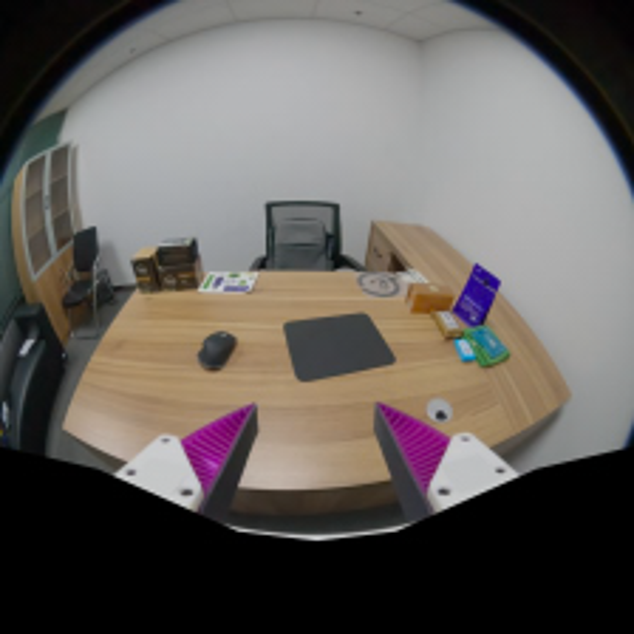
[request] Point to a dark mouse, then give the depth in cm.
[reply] (216, 349), 53.8 cm
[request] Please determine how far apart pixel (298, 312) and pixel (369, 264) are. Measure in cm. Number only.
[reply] 106.8
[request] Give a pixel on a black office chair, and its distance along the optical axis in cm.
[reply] (298, 236), 123.2 cm
